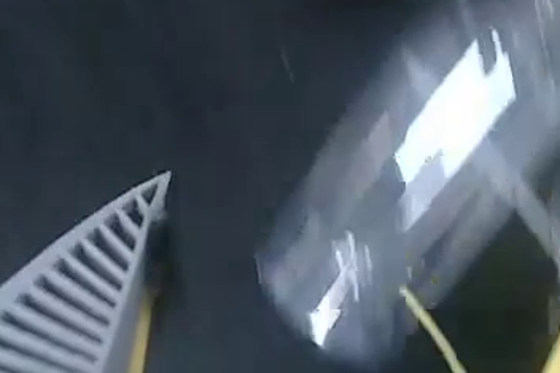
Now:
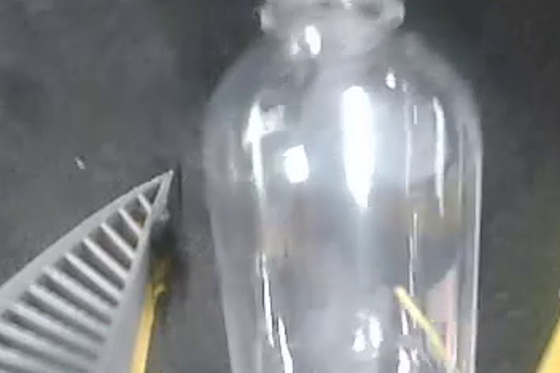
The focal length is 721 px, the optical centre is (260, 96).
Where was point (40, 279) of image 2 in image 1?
on the gripper
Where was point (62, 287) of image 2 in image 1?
on the gripper
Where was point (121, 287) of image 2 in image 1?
on the gripper
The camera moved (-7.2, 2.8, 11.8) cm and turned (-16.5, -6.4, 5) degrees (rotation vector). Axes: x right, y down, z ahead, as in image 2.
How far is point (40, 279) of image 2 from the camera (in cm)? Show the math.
Same point in image 1: it moves with the camera, so can't triangulate
Depth ≈ 10.4 cm
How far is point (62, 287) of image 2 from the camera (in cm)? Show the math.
Same point in image 1: it moves with the camera, so can't triangulate
Depth ≈ 10.3 cm
